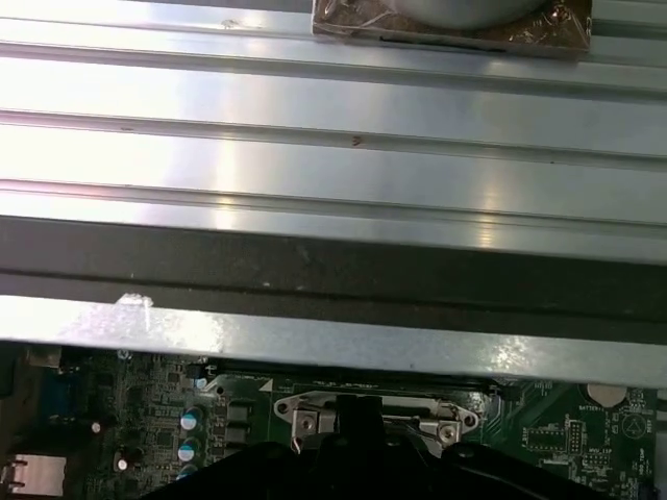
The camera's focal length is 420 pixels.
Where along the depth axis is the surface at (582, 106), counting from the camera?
about 24.2 centimetres

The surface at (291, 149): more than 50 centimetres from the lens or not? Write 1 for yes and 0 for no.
0

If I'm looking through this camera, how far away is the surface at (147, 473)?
about 20.4 centimetres

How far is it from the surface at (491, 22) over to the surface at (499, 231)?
about 11.8 centimetres

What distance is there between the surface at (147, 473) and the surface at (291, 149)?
about 18.7 centimetres

